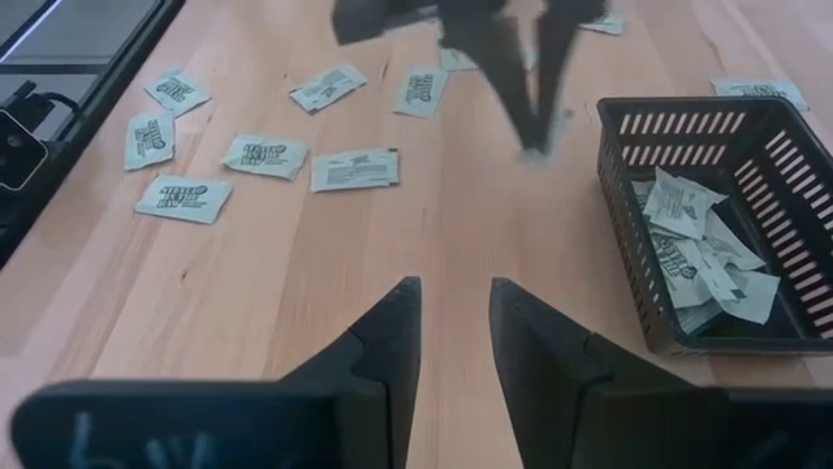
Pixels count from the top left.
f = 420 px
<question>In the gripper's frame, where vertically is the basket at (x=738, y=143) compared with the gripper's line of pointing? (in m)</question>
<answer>0.017 up</answer>
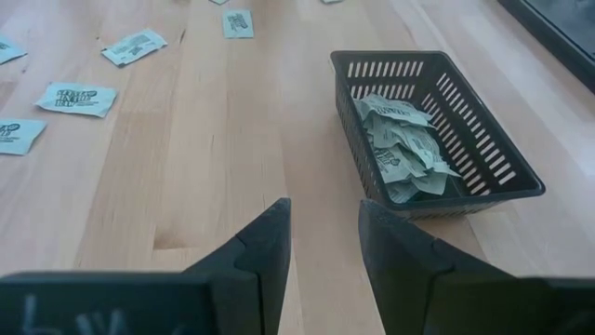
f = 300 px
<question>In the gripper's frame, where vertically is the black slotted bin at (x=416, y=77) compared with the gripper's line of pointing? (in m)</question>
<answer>0.035 up</answer>
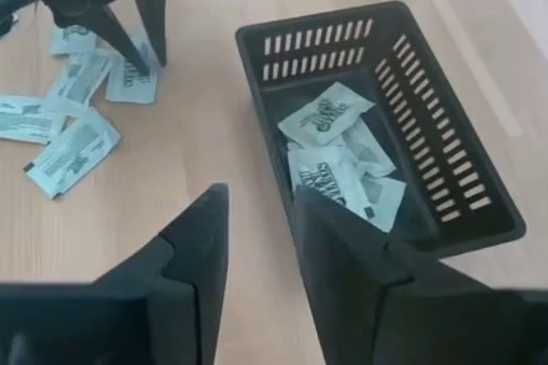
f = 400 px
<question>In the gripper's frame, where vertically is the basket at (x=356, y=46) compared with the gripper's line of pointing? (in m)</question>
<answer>0.021 up</answer>
